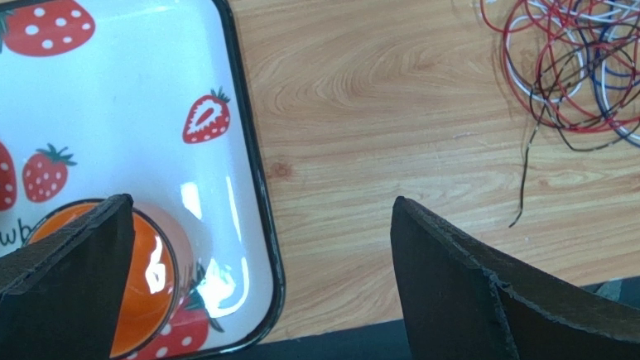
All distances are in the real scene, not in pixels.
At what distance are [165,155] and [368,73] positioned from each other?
15.6cm

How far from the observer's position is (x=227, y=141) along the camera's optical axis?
0.37m

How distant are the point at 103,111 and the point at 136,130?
2.7 cm

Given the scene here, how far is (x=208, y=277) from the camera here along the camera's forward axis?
369mm

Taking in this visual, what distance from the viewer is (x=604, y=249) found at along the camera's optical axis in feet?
1.31

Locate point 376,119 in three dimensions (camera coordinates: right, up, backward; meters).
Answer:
(0.039, 0.044, -0.388)

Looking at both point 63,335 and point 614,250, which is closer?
point 63,335

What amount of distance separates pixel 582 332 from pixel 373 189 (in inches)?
12.61

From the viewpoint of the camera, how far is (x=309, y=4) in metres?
0.39

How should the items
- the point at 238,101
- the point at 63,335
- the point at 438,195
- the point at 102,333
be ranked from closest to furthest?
the point at 63,335
the point at 102,333
the point at 238,101
the point at 438,195

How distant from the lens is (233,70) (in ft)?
1.20

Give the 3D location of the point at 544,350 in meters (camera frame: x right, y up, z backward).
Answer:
(0.028, -0.022, -0.073)

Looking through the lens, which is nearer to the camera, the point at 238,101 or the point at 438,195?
the point at 238,101

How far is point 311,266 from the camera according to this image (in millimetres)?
380

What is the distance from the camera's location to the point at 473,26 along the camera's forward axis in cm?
39.7

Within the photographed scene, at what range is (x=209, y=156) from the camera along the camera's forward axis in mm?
372

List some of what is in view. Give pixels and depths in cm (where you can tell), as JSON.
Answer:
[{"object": "orange cup", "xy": [145, 276]}, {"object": "strawberry tray", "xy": [101, 77], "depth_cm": 36.7}]

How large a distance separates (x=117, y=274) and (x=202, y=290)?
24.7cm
